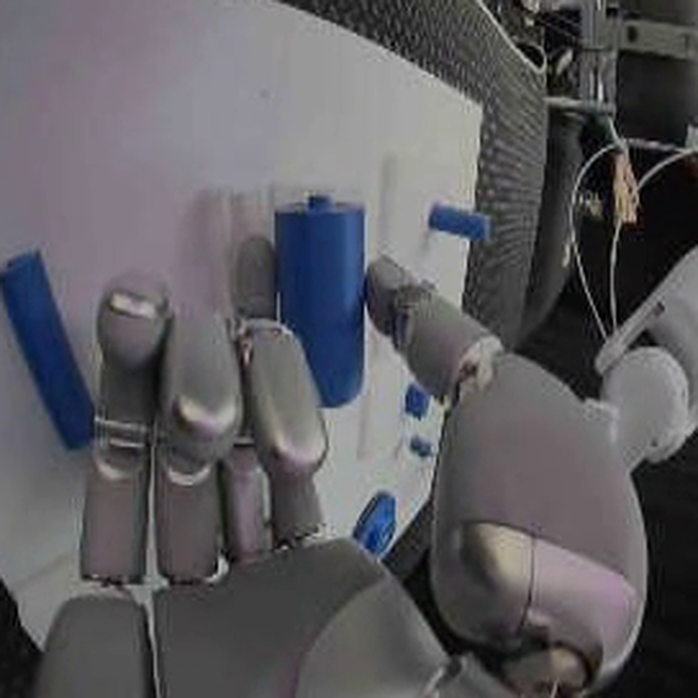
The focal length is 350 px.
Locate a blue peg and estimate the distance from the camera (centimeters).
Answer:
(47, 347), 7.4 centimeters

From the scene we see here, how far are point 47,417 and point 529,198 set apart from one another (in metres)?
0.624

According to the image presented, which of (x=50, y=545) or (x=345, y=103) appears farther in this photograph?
(x=345, y=103)

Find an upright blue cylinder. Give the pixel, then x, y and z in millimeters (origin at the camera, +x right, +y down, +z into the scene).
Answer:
[316, 296], at (-12, -15, 125)

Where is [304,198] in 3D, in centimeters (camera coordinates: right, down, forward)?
(-2.0, -5.5, 15.1)

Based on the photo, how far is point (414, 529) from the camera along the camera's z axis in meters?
0.447

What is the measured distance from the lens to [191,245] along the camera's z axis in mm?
116

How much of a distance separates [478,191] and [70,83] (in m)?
0.335

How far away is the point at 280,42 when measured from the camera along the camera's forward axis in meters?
0.120

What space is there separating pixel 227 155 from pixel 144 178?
0.108ft

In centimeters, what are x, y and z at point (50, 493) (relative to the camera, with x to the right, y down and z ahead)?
(-10.9, 4.4, 9.2)

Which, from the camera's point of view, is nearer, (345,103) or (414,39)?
(345,103)

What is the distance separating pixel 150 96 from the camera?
90mm

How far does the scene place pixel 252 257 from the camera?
133 mm

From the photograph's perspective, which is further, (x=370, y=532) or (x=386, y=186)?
(x=370, y=532)

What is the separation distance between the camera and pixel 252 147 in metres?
0.125

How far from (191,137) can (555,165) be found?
1.453m

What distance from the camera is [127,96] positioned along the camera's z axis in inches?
3.30

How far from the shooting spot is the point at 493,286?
1.426 ft
